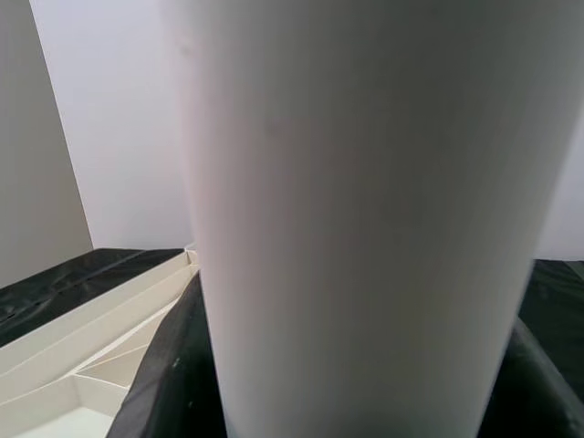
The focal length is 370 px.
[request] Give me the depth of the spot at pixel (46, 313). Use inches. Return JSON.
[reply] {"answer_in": 21.7}
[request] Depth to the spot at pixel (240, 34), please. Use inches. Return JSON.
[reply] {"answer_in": 1.5}
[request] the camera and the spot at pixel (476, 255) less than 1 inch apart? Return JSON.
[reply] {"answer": false}
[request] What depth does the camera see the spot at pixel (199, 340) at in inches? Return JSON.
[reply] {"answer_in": 2.5}
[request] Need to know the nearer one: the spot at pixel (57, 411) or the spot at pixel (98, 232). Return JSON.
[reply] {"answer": "spot at pixel (57, 411)"}
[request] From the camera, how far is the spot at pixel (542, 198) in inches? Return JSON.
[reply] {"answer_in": 1.9}
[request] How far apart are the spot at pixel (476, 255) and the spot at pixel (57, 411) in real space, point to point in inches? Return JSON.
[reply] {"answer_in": 15.0}
